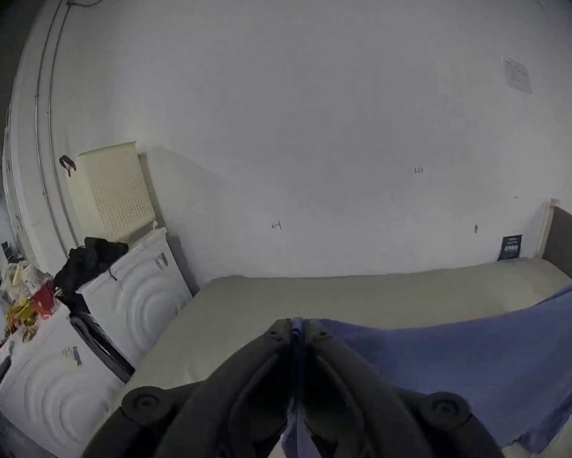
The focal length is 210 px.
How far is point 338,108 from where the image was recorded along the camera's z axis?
0.699m

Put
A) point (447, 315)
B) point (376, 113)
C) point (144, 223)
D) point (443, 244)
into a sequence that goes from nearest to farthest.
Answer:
1. point (447, 315)
2. point (376, 113)
3. point (443, 244)
4. point (144, 223)

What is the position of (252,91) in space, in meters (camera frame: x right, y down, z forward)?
(-0.146, -0.575, 0.741)

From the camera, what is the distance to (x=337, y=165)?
0.787m

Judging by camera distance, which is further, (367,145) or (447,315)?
(367,145)

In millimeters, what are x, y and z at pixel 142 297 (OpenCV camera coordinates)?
(-666, 308, 776)

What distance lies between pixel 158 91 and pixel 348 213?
115.5 centimetres

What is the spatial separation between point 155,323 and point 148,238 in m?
0.417

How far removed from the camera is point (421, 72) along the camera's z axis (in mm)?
542

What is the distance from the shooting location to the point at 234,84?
74.3 cm

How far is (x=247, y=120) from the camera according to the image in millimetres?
797

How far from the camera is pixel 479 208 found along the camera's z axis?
0.671 metres

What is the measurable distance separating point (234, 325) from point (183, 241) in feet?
2.132

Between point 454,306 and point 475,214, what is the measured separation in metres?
0.448

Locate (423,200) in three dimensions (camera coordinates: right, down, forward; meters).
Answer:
(0.574, -0.125, 0.744)

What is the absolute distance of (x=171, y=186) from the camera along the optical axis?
3.334 ft

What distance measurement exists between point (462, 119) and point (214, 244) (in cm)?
134.3

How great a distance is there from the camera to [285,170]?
0.847m

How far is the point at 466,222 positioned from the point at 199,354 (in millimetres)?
1247

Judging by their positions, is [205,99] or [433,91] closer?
[433,91]

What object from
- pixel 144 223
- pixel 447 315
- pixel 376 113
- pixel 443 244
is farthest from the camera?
pixel 144 223

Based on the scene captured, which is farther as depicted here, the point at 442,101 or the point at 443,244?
the point at 443,244

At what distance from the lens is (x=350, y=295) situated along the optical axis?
0.803 meters
